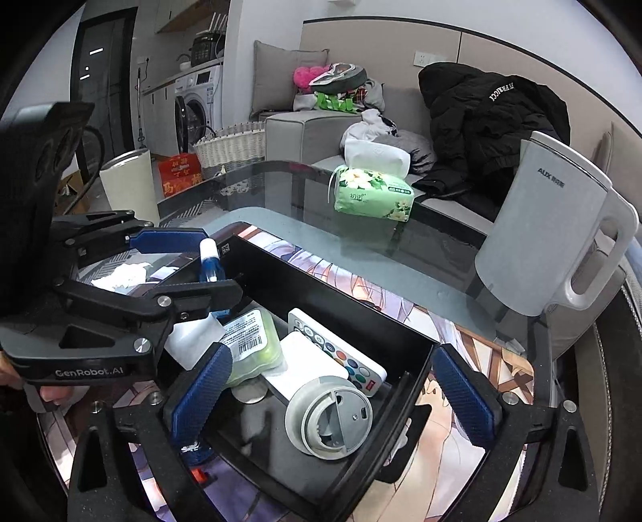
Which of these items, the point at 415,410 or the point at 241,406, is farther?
the point at 241,406

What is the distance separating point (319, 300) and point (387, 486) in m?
0.145

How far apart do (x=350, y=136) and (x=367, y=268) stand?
87.0 cm

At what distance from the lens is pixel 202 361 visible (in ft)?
0.289

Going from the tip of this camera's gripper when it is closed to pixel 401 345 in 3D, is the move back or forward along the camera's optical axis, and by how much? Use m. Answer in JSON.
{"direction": "forward", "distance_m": 0.022}

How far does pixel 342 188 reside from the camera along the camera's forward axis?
0.349 m

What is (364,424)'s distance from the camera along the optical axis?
0.453 ft

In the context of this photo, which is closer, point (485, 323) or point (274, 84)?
point (485, 323)

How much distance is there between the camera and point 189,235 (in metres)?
0.156

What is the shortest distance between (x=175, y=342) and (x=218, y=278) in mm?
55

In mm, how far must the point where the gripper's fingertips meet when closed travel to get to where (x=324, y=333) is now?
43

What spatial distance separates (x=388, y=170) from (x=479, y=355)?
1.003 ft

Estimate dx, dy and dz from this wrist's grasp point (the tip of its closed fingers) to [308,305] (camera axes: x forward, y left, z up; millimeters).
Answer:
(52, 19, 16)

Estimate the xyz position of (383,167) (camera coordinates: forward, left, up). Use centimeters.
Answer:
(36.6, -8.3, 17.9)

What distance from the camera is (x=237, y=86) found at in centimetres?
100.9

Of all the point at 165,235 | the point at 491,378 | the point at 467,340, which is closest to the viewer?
the point at 165,235

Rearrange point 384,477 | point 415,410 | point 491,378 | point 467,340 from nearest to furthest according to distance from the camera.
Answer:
point 384,477
point 415,410
point 491,378
point 467,340

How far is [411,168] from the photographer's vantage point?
2.847ft

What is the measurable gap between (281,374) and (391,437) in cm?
8.9

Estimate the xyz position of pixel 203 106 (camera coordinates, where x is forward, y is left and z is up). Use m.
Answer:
(1.106, 0.813, 1.078)

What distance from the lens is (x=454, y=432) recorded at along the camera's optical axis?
15.5 cm

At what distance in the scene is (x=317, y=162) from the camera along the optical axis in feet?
2.794

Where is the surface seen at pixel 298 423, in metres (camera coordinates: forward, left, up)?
(0.123, 0.019, -0.083)

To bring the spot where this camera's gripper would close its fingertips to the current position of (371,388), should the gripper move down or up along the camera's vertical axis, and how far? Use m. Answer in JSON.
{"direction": "down", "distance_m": 0.043}

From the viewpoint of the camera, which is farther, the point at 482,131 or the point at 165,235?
the point at 482,131

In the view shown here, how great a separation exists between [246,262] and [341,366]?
11.4cm

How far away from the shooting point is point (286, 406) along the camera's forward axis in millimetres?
163
